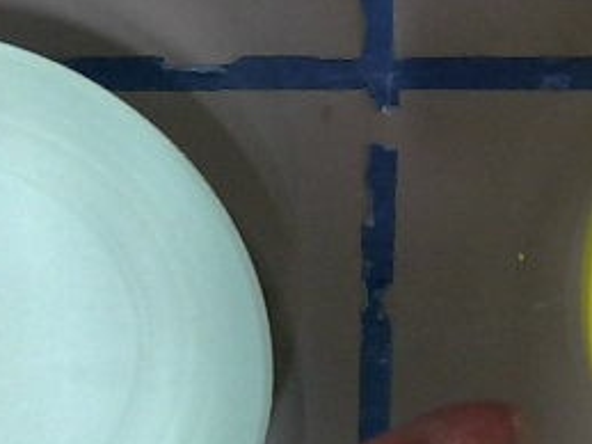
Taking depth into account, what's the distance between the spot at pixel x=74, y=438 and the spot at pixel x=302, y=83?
131 millimetres.
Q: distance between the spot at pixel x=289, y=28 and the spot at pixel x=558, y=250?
107 millimetres.
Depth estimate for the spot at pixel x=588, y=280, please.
318 millimetres.
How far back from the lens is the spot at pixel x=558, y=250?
323 millimetres.
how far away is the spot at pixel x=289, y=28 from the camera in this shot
307 millimetres.
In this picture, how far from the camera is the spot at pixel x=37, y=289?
326 millimetres.
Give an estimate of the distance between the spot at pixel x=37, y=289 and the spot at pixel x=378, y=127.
113 millimetres.
